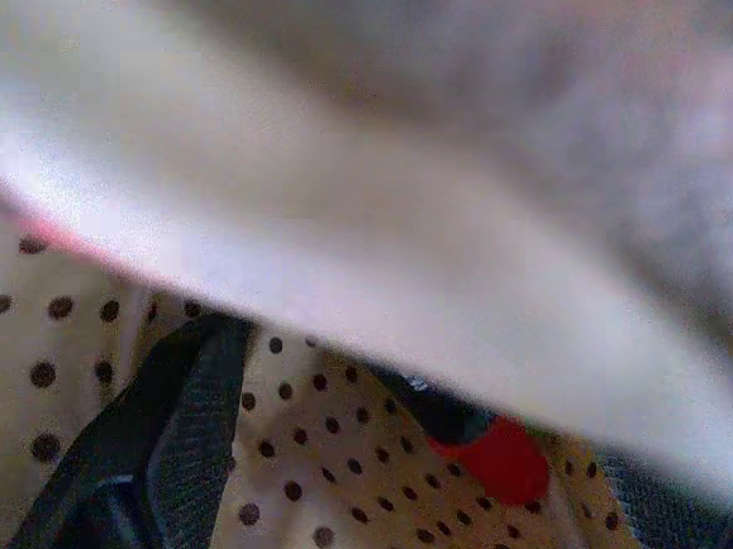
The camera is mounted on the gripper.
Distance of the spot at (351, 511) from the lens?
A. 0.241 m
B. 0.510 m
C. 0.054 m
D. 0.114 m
D
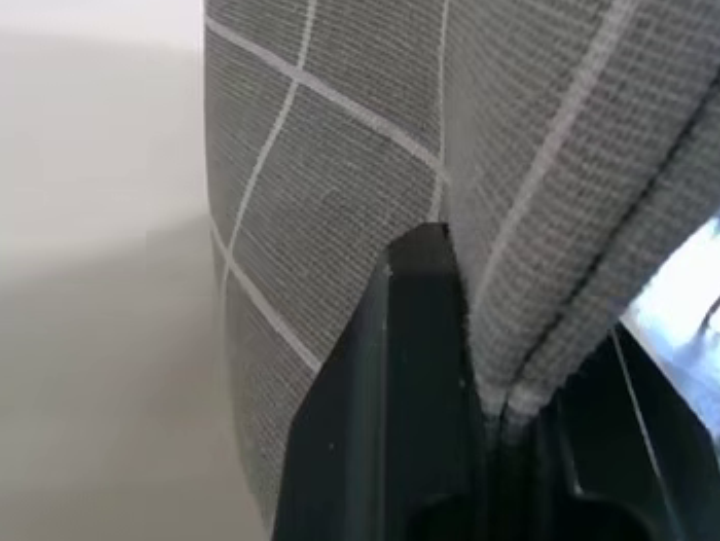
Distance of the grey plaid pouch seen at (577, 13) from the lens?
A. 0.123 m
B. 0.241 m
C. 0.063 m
C
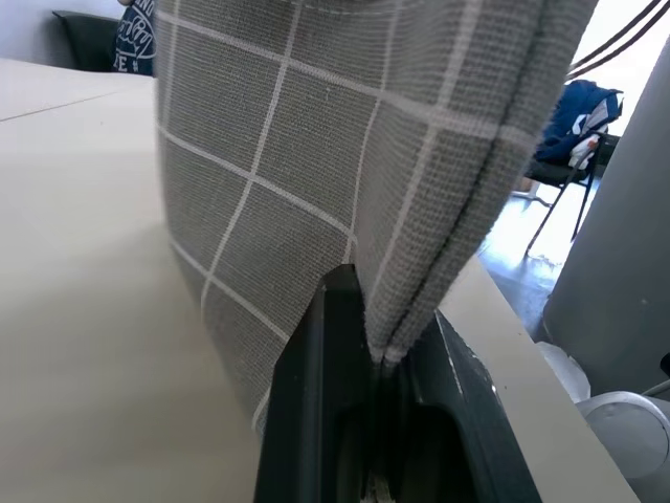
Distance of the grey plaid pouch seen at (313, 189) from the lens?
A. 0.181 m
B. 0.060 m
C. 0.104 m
C
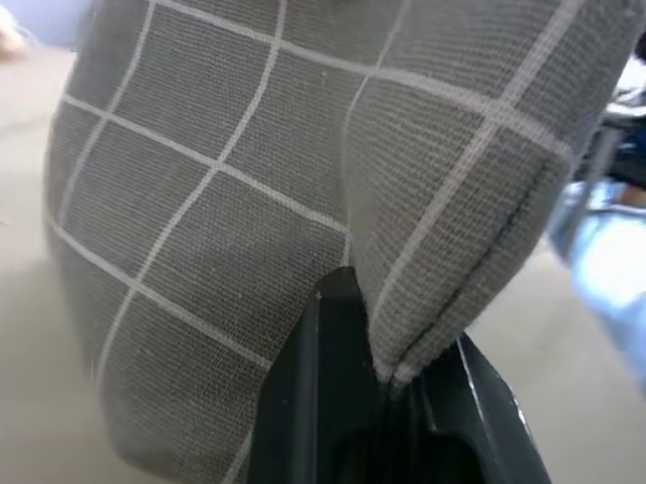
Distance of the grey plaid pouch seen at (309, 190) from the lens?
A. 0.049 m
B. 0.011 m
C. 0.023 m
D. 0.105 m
D
